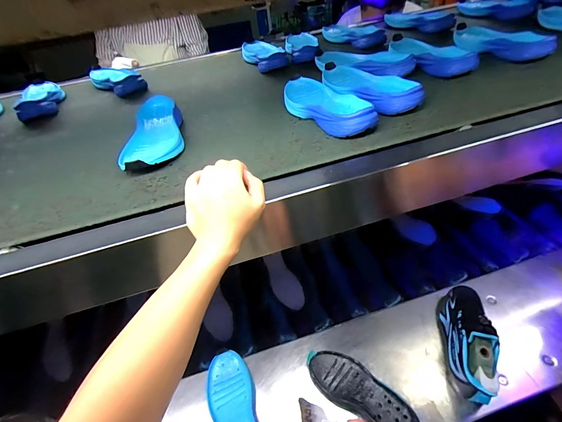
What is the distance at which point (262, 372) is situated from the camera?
607 mm

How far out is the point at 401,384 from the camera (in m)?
0.57

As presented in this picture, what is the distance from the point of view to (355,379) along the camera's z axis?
56.2cm

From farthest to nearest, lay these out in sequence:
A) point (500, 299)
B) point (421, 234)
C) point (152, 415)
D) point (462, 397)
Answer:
point (421, 234) → point (500, 299) → point (462, 397) → point (152, 415)

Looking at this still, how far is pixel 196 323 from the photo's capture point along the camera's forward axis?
28.3 centimetres

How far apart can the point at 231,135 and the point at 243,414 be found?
19.68 inches

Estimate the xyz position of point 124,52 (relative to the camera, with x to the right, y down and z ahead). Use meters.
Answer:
(-0.601, -0.606, 1.140)

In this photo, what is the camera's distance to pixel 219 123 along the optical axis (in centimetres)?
58.1

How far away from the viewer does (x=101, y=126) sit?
2.197 feet

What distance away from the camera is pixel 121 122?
2.270 ft

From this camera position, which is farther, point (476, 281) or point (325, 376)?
point (476, 281)

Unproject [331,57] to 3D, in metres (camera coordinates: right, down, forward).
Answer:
(0.119, -0.360, 0.699)

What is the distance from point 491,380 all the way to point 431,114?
1.438ft

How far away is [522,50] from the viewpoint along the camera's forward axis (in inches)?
23.73

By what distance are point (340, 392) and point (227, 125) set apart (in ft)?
1.78

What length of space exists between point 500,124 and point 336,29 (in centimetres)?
60.6

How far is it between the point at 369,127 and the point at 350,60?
30.9 cm

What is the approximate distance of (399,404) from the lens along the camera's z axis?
1.708 feet

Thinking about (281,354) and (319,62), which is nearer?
(281,354)

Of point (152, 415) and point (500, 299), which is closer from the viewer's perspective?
point (152, 415)

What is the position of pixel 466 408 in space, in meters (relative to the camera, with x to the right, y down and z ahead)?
(0.330, 0.352, 0.530)

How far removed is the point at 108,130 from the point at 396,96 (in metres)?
0.60

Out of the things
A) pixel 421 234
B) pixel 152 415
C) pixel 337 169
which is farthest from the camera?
pixel 421 234
